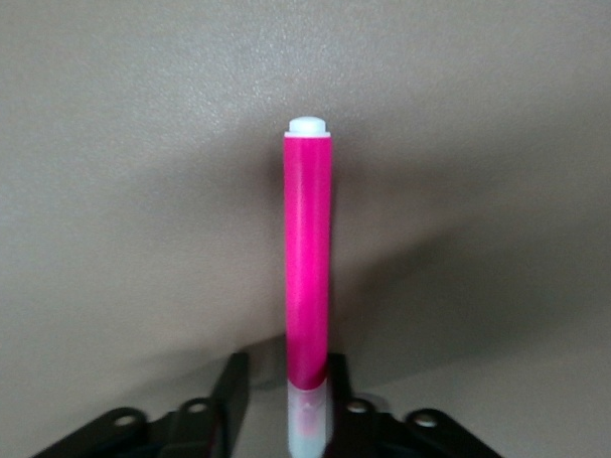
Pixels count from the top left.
Question: camera to pixel column 405, row 110 distance pls
Answer in inches.
Answer: 4.9 in

Question: depth of pixel column 231, row 441
Answer in inches.
Answer: 5.2 in

Question: distance from pixel column 58, row 119 to pixel column 231, row 441? Answer in inches.
Answer: 4.8 in

Question: Does the gap between the lens and pixel column 91, row 180 exceed 10 in? (yes/no)
Answer: No

Question: Depth to pixel column 529, row 402, please. Answer in inches.
Answer: 6.0 in

Question: how far pixel column 349, row 419 from pixel column 529, row 402
Answer in inches.
Answer: 3.4 in

